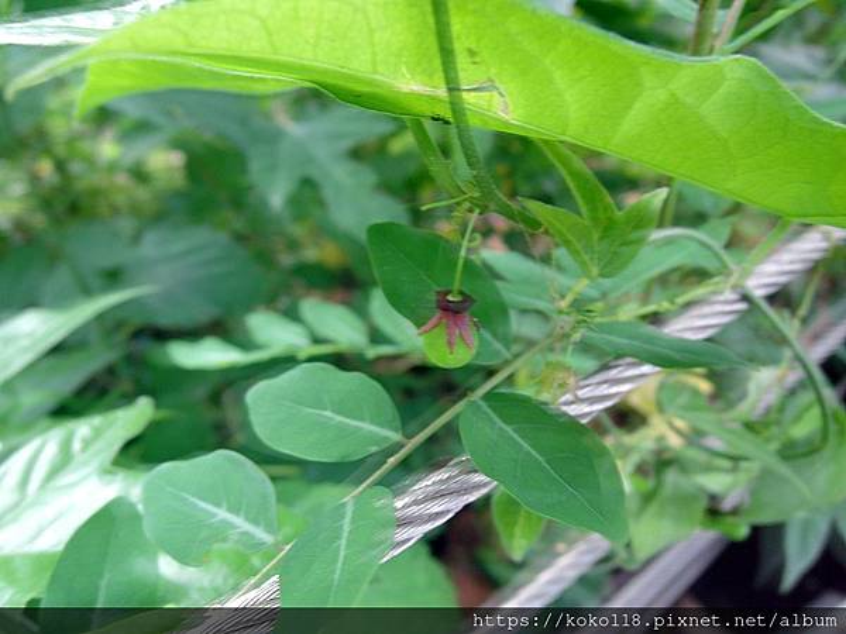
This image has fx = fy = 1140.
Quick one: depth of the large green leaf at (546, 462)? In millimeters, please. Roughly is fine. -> The picture puts the large green leaf at (546, 462) at a depth of 202 millimeters.
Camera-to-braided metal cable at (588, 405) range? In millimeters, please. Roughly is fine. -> The camera sees the braided metal cable at (588, 405) at a depth of 223 millimeters.
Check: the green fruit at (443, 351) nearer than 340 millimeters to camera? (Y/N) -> Y.
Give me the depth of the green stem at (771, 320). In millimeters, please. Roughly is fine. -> The green stem at (771, 320) is at a depth of 256 millimeters.
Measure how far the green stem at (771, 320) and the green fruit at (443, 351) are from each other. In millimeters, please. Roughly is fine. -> From the green stem at (771, 320) to the green fruit at (443, 351) it is 92 millimeters.
